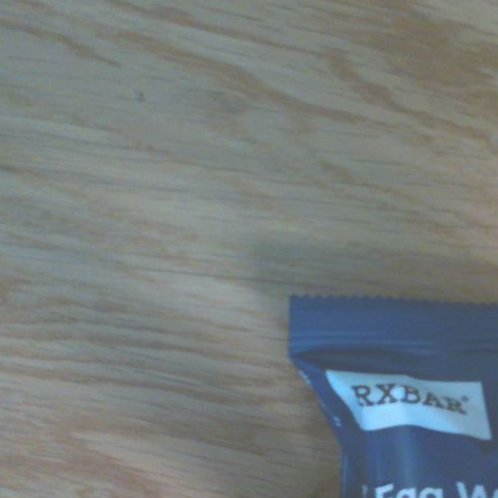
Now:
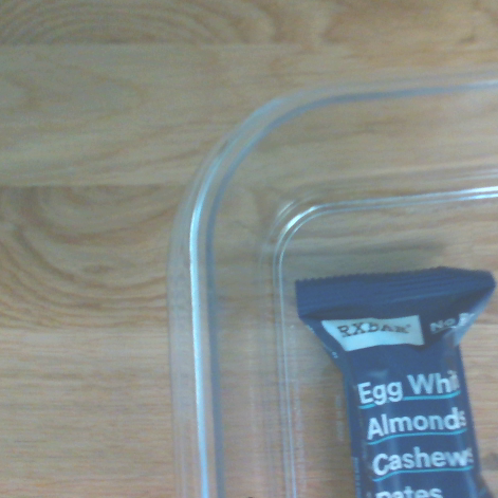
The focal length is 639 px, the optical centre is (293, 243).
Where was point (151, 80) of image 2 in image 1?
out of view
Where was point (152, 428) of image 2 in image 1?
out of view
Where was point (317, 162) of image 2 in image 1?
out of view
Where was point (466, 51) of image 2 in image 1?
out of view
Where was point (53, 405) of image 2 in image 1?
out of view
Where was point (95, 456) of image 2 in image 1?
out of view
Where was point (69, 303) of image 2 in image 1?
out of view
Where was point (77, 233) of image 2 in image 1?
out of view
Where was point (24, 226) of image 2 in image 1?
out of view
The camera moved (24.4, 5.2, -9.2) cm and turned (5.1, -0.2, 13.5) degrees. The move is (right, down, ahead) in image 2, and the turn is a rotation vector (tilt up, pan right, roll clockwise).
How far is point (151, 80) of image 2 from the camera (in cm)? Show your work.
Same point in image 1: out of view, so can't triangulate
Depth ≈ 23.8 cm
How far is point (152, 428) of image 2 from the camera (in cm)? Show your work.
Same point in image 1: out of view, so can't triangulate
Depth ≈ 23.2 cm
